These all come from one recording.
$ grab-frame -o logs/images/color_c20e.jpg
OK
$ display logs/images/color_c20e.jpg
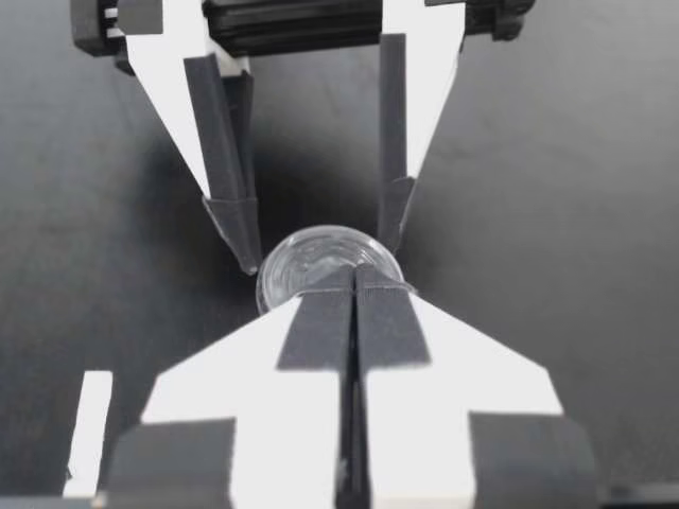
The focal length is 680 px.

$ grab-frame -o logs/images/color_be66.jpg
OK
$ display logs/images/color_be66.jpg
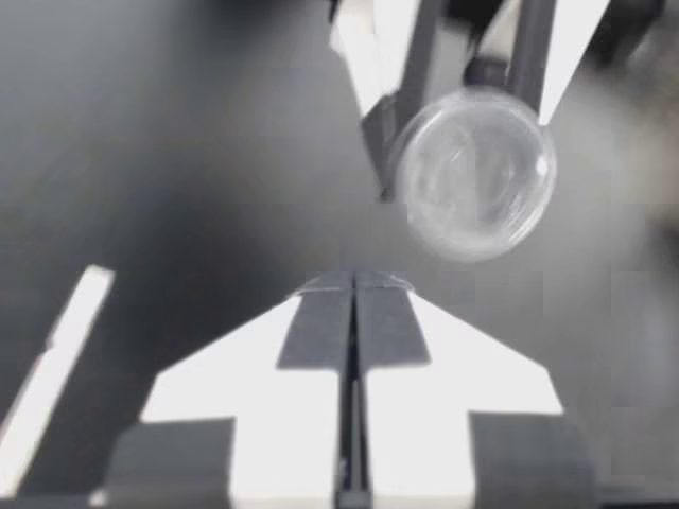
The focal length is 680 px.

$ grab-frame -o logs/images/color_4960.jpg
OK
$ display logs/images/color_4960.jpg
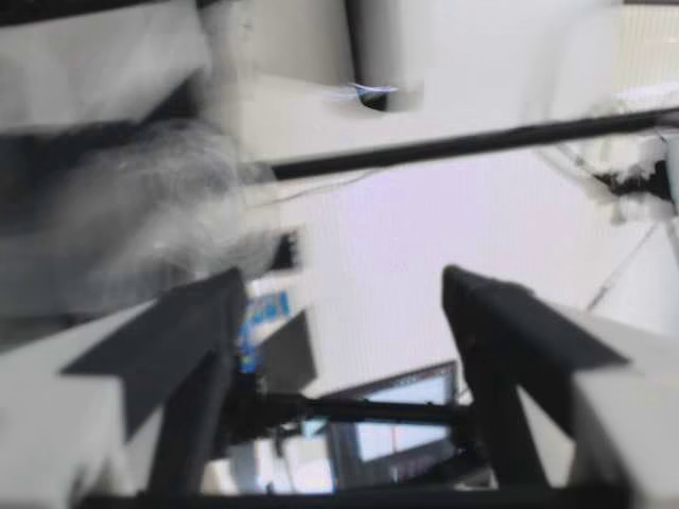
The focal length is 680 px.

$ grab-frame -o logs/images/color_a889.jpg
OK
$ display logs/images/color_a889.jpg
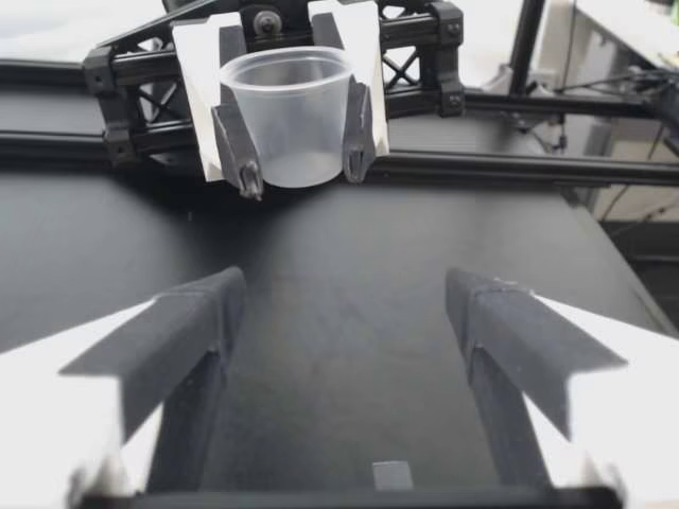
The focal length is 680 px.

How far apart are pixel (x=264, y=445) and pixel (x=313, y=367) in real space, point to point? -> 6.4 centimeters.
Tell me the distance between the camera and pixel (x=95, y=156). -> 57.6 centimeters.
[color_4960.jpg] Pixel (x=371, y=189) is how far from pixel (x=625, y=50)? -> 44.3 centimeters.
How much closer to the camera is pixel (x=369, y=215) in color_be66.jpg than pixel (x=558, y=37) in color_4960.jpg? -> 64.8 centimeters.
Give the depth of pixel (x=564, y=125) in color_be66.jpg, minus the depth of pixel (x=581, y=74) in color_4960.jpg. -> -52.8 centimeters.
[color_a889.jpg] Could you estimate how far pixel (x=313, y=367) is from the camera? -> 39.8 centimeters.
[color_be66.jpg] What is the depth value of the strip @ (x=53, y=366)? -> 21.7 centimeters.
